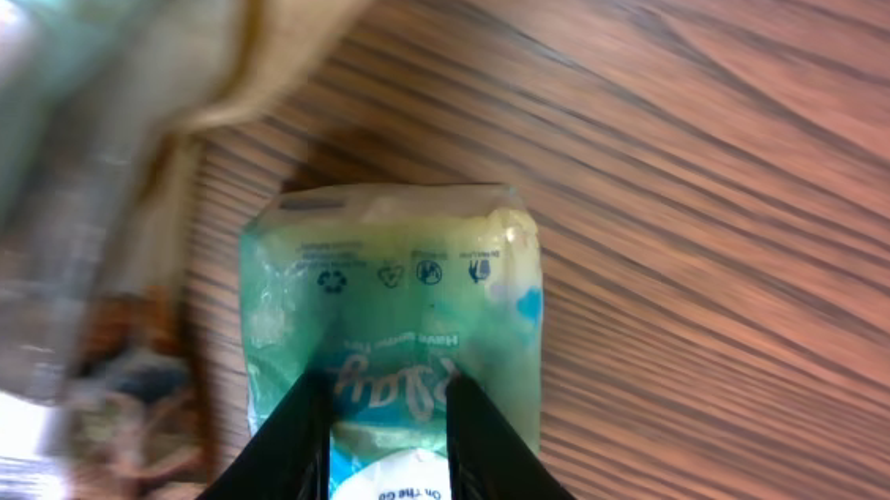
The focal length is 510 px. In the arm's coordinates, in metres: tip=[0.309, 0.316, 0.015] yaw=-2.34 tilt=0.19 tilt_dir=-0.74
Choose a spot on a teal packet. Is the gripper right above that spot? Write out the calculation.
Teal packet: pixel (393, 270)
Going straight down, the gripper lands at: (402, 401)
Error right in the picture ≈ -0.002 m
Error up in the picture ≈ 0.026 m
Picture right, in the arm's axes = (cos(yaw), sin(yaw)) = (cos(-2.34), sin(-2.34)) = (-0.696, -0.718)
Picture up, in the arm's axes = (-sin(yaw), cos(yaw)) = (0.718, -0.696)
Move = error right * picture right + error up * picture up = -0.002 * (-0.696, -0.718) + 0.026 * (0.718, -0.696) = (0.020, -0.017) m
Target = tip + move = (0.309, 0.316) + (0.020, -0.017) = (0.329, 0.299) m
Length of the move = sqrt(0.020^2 + (-0.017)^2) = 0.026 m
Lined up (within 0.02 m)? 0.026 >= 0.02, so no
